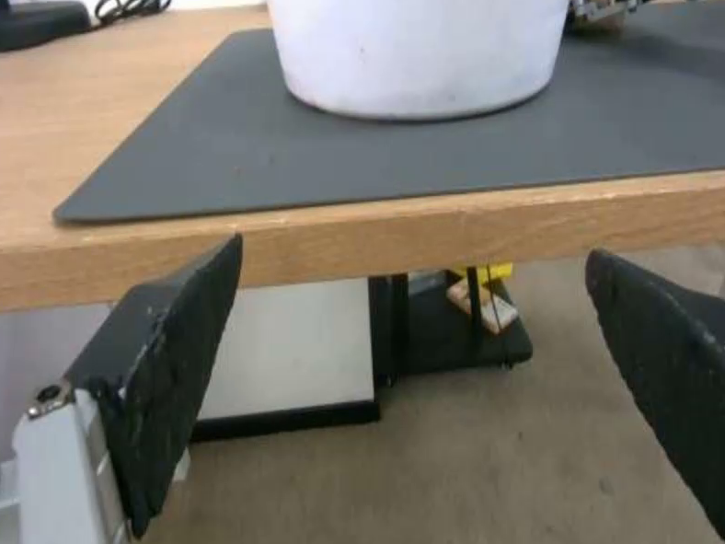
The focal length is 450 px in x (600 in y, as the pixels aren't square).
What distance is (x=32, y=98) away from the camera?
0.373 meters

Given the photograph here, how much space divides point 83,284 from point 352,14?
165mm

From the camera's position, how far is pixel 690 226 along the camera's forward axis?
0.685 ft

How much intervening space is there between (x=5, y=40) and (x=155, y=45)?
0.653 feet

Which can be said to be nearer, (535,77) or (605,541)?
(535,77)

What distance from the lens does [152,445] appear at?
86 millimetres

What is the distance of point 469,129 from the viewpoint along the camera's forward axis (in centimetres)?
25.8

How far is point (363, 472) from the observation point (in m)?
1.041

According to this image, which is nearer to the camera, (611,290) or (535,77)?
(611,290)

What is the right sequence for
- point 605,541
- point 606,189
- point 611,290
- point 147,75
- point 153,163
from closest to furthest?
point 611,290 → point 606,189 → point 153,163 → point 147,75 → point 605,541

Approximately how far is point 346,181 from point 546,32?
5.80 inches

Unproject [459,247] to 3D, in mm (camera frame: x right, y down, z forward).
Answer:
(46, -9, 211)

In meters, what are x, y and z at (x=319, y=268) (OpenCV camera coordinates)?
(-0.020, -0.001, 0.211)

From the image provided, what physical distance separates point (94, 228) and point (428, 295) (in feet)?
4.062

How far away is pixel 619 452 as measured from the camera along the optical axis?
40.63 inches

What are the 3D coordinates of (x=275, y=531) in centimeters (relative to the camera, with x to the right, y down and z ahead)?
(-18.4, 41.5, 96.3)

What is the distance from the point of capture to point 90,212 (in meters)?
0.213

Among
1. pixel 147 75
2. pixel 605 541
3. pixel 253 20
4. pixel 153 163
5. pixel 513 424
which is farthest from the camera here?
pixel 513 424

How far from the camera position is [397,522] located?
3.120 feet

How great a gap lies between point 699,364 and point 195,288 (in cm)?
10.7

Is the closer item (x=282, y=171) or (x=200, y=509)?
(x=282, y=171)

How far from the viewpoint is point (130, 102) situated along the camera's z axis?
348 millimetres

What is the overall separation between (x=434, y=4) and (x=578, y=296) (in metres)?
1.421
